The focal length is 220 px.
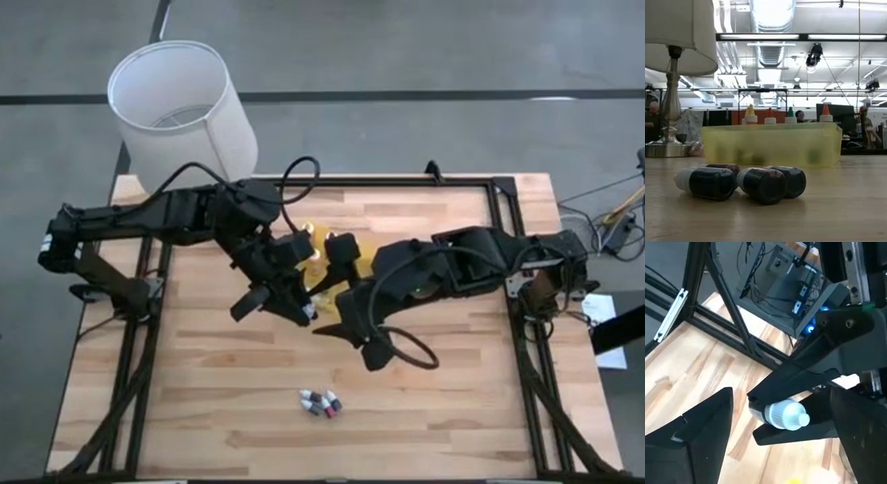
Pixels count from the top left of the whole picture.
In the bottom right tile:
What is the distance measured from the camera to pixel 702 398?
1.734 feet

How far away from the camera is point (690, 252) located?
0.485 metres

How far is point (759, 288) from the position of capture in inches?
79.03

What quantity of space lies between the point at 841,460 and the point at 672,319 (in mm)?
585

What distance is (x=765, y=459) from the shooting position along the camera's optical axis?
0.506 m

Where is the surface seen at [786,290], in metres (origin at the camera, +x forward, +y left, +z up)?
(2.197, -0.206, 0.729)

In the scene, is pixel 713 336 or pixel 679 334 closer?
pixel 679 334

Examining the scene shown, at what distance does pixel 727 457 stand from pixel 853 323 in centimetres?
44.6

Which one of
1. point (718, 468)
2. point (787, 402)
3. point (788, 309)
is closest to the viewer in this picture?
point (718, 468)

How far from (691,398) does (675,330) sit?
21.3 centimetres

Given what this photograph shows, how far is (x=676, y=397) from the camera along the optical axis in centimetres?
50.4

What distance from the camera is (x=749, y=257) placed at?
1623mm

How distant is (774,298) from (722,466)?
5.837 ft

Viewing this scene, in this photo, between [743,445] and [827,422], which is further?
[743,445]

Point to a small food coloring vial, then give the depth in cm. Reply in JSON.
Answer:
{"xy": [784, 415], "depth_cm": 11.1}

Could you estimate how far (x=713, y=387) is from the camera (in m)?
0.559

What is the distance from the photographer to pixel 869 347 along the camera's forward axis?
0.353 feet

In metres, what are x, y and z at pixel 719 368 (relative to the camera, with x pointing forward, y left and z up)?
(0.597, 0.127, -0.015)
